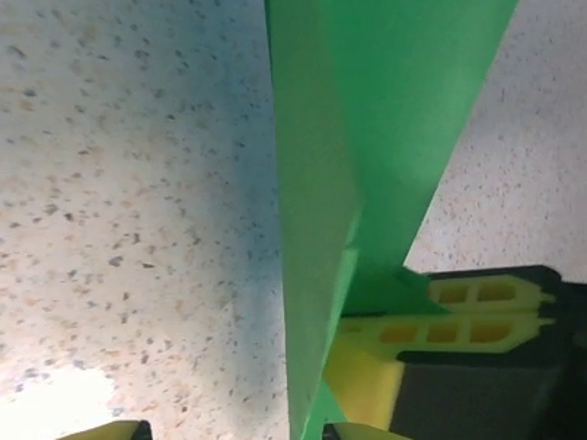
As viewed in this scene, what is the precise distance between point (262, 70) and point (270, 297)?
86 mm

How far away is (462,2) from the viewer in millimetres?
128

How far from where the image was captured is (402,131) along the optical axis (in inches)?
5.41

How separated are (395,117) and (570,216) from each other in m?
0.40

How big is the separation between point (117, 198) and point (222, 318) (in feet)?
0.20

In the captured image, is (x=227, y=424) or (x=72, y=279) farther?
(x=227, y=424)

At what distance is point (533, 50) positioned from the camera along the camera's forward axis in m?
0.40

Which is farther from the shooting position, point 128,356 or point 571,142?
point 571,142

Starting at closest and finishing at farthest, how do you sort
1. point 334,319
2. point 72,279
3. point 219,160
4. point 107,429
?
point 107,429, point 334,319, point 72,279, point 219,160

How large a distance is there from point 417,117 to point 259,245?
0.314 ft

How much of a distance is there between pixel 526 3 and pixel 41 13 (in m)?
0.33

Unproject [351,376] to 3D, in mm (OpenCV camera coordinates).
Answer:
(16, 44, 160)

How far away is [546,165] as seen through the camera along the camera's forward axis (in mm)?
434

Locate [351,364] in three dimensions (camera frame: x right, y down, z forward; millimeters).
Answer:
(16, 41, 160)

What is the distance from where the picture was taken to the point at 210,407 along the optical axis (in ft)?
0.67

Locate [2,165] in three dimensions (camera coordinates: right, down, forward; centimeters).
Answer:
(-7.6, -1.4, 14.1)

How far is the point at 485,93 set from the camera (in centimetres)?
35.0

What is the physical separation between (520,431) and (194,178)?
0.394 feet

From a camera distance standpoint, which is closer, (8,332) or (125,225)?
(8,332)

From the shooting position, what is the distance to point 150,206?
0.583 ft

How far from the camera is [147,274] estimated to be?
17.9cm

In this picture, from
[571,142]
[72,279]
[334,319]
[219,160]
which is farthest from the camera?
[571,142]

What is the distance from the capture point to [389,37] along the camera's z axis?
12.6cm
